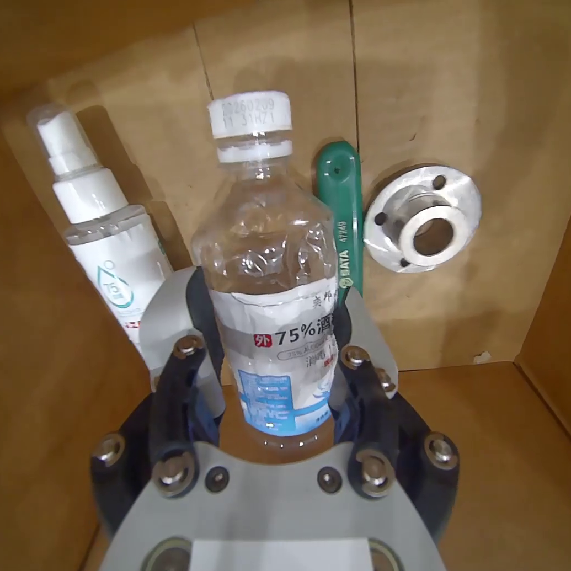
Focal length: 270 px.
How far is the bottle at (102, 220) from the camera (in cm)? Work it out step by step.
Real span ~ 3.3 cm
Opposite edges: (67, 244), (128, 204)
Apparent span = sqrt((128 - 67)**2 + (244 - 204)**2) = 73 px
Depth = focal length * real span / apparent span = 270 * 3.3 / 73 = 12.2 cm
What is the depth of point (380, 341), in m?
0.09
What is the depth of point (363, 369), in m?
0.08
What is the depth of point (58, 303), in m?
0.15
